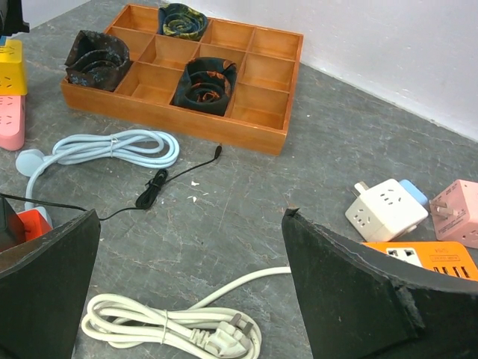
Of the two ends of the x-interval covering the yellow cube seen at x=1, y=70 and the white plug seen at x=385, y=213, which, left or right, is set by the white plug? Right
If a marble started at the yellow cube seen at x=1, y=70 and rolled straight toward the left edge of the photo, would it cross the photo's centre line? No
